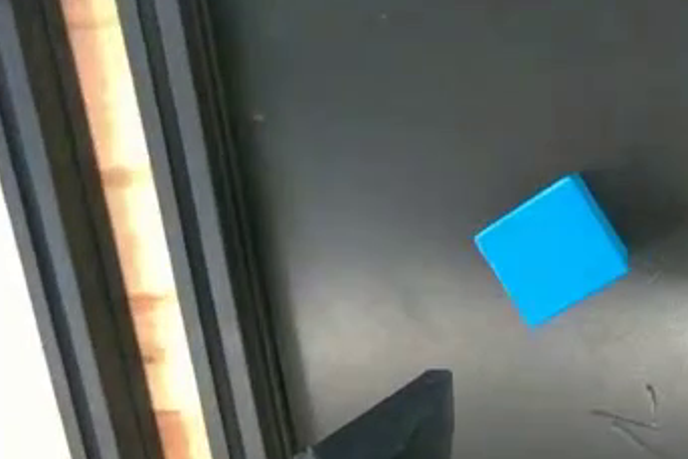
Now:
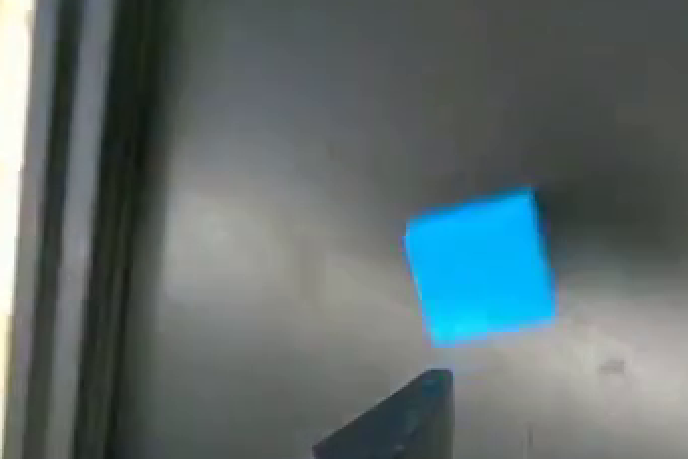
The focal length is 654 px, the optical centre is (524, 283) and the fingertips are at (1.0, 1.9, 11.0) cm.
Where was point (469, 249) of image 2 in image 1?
[531, 231]
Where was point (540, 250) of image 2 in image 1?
[598, 216]
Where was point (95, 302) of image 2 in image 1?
[258, 382]
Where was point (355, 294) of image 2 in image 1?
[456, 310]
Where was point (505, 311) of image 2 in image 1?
[580, 276]
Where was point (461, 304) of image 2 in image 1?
[541, 283]
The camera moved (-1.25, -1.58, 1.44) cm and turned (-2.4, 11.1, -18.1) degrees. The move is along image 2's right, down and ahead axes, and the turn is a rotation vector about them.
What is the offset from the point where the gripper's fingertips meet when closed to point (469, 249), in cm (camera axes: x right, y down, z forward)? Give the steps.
Same point in image 1: (531, 231)
Lens distortion: small
Without the rotation = (531, 231) rotated by (2.4, -11.1, 18.1) degrees = (425, 187)
Parallax in y = 187 - 249 = -62 px
Pixels from centre = 187 - 283 = -96 px
Depth = (focal length * move down - pixels from centre * move ahead) / parallax = (654 * (-1.58) - (-96) * 1.44) / (-62) = (-1033.32 - (-138.24)) / (-62) = -895.08 / (-62) = 14.4 cm
Right of the camera = (x - centre x) * depth / focal length = (469 - 524) * 14.4 / 654 = -1.2 cm
Down from the camera = (y - centre y) * depth / focal length = (249 - 283) * 14.4 / 654 = -0.7 cm
Offset = (right, down, depth) - fingertips = (-1.2, -0.7, 14.4) - (1.0, 1.9, 11.0) = (-2.2, -2.6, 3.4) cm
Would closing now pinch that exact spot? no
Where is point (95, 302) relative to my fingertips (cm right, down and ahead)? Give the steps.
Same point in image 1: (258, 382)
Lens distortion: small
Without the rotation = (258, 382) rotated by (2.4, -11.1, 18.1) degrees = (83, 246)
Parallax in y = 246 - 302 = -56 px
Pixels from centre = 246 - 283 = -37 px
Depth = (focal length * move down - pixels from centre * move ahead) / parallax = (654 * (-1.58) - (-37) * 1.44) / (-56) = (-1033.32 - (-53.28)) / (-56) = -980.04 / (-56) = 17.5 cm
Right of the camera ≈ -11.7 cm
Down from the camera ≈ 0.5 cm
Offset = (right, down, depth) - fingertips = (-11.7, 0.5, 17.5) - (1.0, 1.9, 11.0) = (-12.7, -1.4, 6.5) cm
Would closing now pinch that exact spot? no
